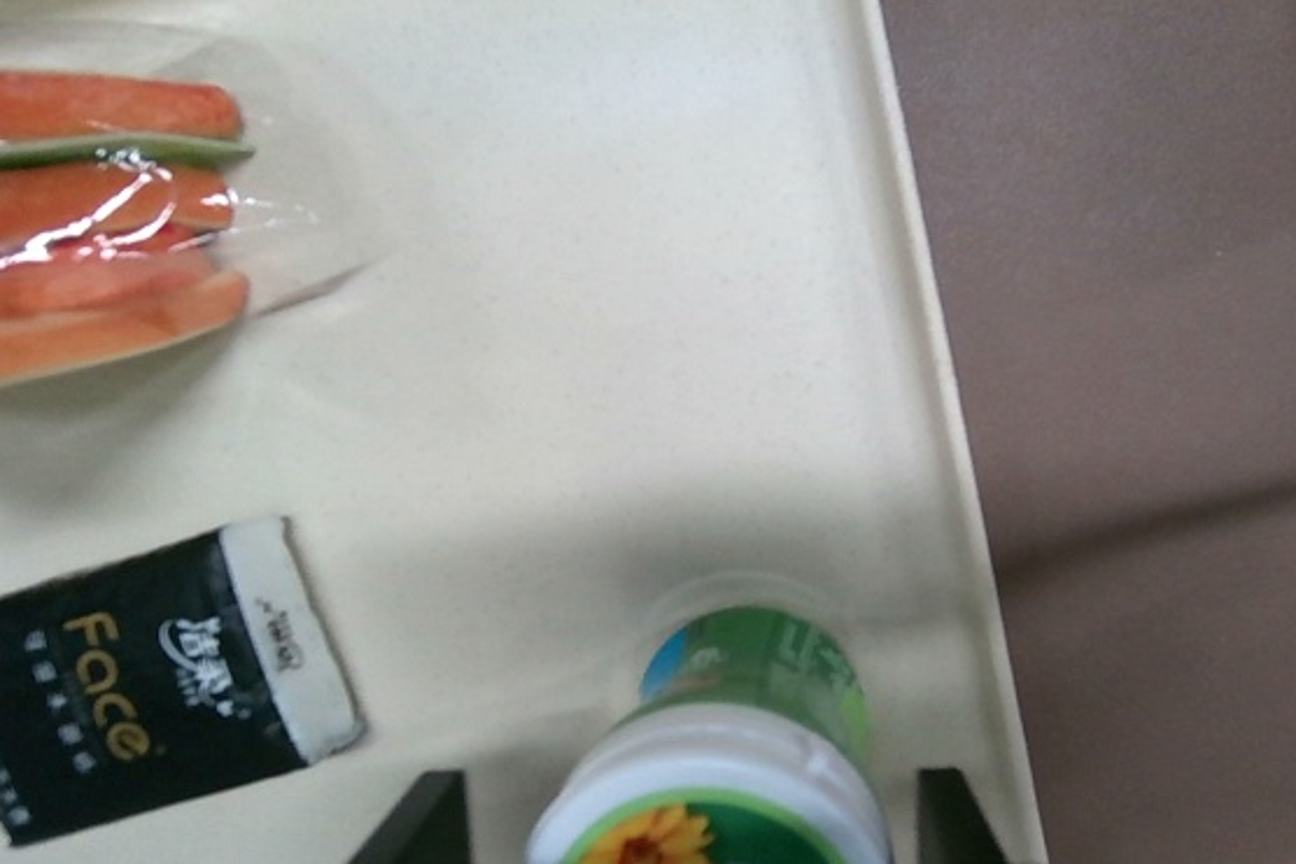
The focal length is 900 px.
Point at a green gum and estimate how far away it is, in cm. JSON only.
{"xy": [721, 862], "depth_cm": 12.1}
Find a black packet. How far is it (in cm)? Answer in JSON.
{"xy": [166, 681], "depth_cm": 18.3}
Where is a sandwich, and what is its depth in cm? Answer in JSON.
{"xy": [131, 215], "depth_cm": 17.3}
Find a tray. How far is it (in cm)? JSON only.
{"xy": [700, 268], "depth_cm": 19.3}
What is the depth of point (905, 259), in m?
0.188
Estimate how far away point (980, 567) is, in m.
0.192
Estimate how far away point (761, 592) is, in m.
0.201
